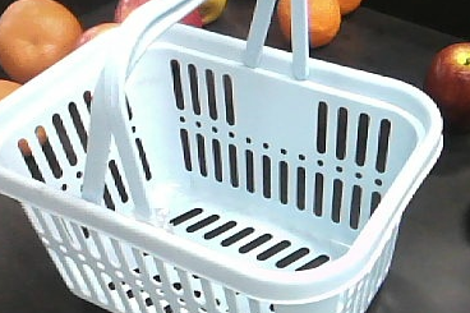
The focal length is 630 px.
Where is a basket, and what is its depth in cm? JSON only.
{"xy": [213, 185], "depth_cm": 55.6}
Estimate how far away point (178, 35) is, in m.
0.480
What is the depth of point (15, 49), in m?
0.644
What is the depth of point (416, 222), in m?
0.543
